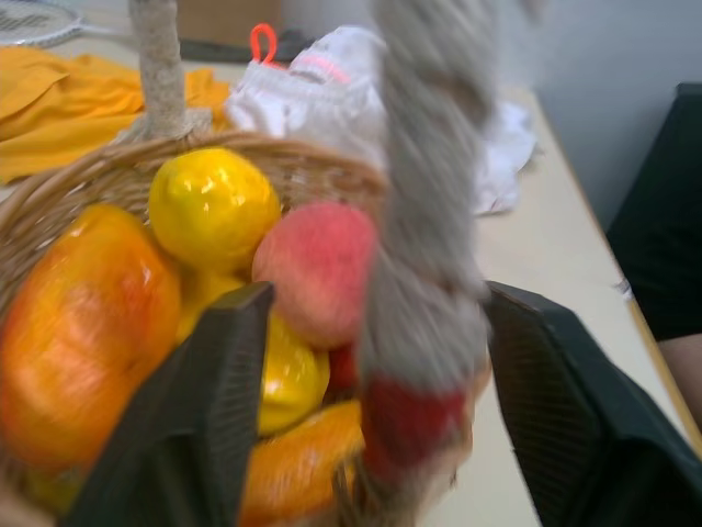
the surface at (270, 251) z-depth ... 0.171 m.
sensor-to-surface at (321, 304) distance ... 0.165 m.
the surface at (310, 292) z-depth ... 0.165 m.
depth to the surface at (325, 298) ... 0.165 m.
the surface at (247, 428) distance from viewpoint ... 0.074 m.
